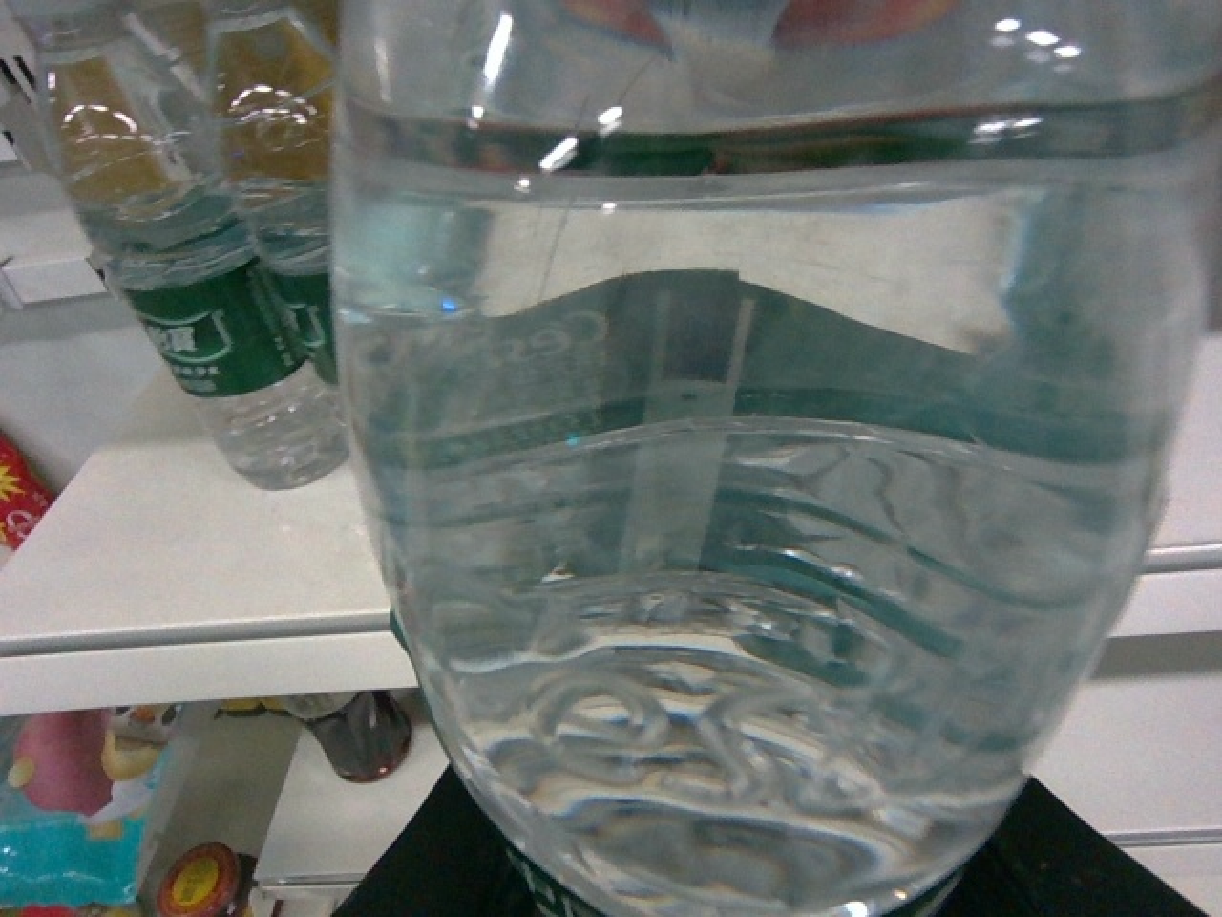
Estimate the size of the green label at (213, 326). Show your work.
Physical span ~ 5.0 cm
Edge pixels: (193, 286), (247, 391)
Span in the image = sqrt((247 - 193)**2 + (391 - 286)**2) = 118 px
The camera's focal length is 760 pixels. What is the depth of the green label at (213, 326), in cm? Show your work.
Distance = focal length * physical span / span in the image = 760 * 5.0 / 118 = 32.2 cm
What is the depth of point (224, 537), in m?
0.36
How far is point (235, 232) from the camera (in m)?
0.31
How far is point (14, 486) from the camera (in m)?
0.70
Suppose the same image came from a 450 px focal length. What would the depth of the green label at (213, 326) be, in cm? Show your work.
Distance = focal length * physical span / span in the image = 450 * 5.0 / 118 = 19.1 cm
